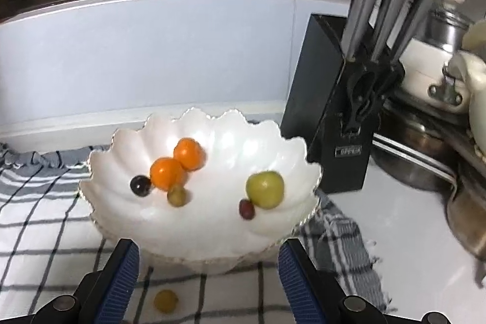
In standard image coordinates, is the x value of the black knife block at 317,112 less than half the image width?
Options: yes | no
no
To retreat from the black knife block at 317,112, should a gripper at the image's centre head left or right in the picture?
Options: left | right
left
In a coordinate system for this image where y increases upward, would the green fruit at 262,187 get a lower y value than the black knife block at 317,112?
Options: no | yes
yes
